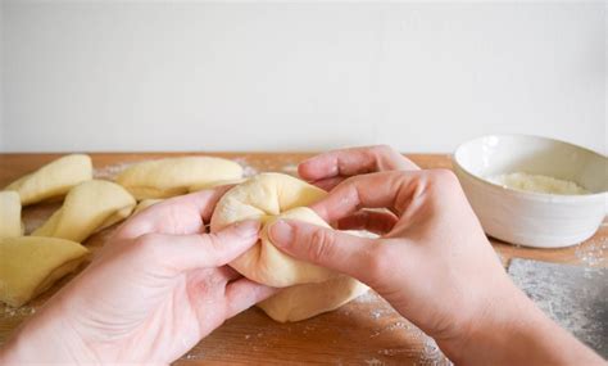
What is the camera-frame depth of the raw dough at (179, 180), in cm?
65.7
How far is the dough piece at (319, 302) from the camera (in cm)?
51.7
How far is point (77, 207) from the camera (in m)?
0.609
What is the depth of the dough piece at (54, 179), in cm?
65.1
